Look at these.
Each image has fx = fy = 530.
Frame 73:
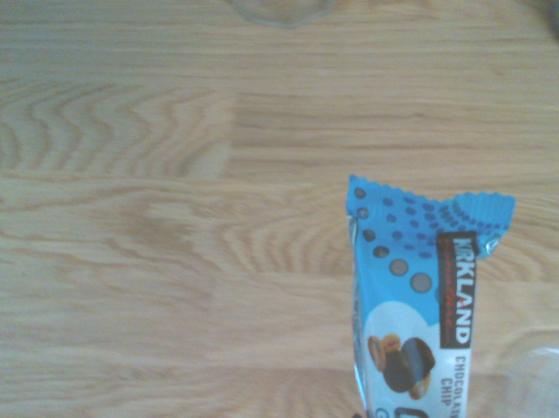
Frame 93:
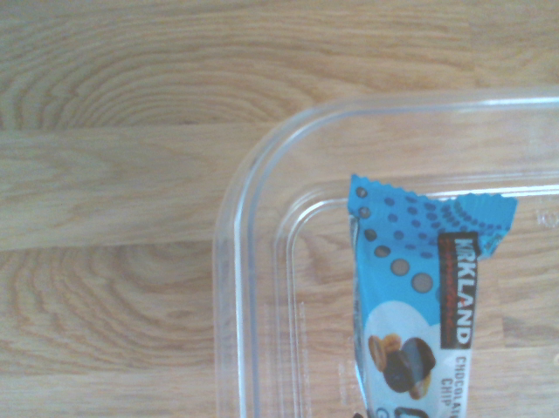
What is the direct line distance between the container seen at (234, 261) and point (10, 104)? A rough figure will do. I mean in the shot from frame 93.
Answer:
5 inches or so.
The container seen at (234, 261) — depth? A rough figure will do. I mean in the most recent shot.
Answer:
9 inches.
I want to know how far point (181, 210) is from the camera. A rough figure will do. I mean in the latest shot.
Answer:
Somewhere near 9 inches.
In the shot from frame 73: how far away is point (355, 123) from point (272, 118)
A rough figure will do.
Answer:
About 2 inches.
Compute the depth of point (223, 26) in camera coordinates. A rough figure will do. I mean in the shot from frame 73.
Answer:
Looks like 12 inches.
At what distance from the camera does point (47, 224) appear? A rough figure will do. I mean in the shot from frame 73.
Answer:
11 inches or so.
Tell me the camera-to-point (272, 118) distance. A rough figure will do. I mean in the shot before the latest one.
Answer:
I'd say 11 inches.
